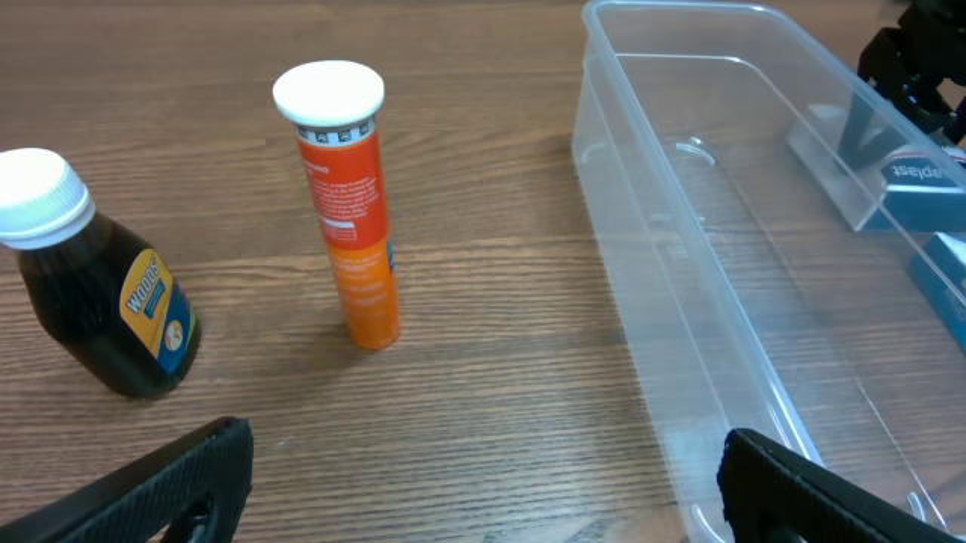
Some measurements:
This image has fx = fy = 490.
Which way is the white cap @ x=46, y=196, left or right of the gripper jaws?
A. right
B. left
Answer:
B
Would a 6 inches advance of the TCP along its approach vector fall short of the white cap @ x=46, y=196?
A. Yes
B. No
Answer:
B
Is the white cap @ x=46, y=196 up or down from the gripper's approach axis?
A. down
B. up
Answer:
B
